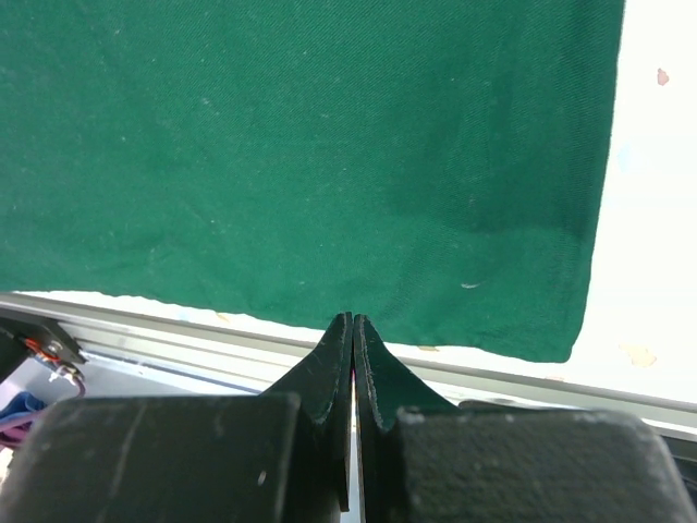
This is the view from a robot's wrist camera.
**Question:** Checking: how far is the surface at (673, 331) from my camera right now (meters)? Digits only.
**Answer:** 0.171

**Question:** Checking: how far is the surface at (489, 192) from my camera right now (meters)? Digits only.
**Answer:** 0.152

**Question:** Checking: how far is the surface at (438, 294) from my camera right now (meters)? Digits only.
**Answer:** 0.193

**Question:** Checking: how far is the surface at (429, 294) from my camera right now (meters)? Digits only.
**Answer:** 0.195

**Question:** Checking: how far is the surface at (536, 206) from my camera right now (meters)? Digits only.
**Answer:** 0.148

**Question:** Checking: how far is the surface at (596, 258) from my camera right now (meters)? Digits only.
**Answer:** 0.161

